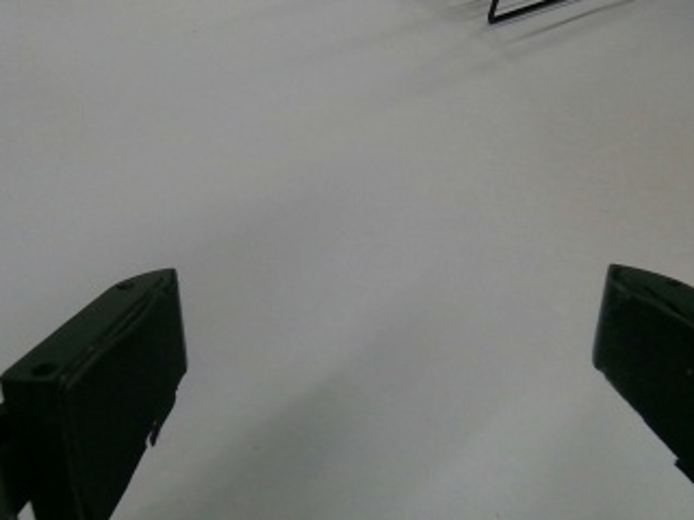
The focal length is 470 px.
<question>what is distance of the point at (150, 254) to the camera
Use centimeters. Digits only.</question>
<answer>18.3</answer>
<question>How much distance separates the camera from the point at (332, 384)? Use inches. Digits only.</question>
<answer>6.2</answer>
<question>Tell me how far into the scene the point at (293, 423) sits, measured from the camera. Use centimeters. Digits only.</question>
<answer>14.7</answer>
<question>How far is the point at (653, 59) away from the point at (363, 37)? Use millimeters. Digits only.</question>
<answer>207</answer>
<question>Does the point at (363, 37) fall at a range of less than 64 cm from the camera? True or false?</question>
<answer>True</answer>
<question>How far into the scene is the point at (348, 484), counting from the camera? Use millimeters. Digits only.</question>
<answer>138</answer>
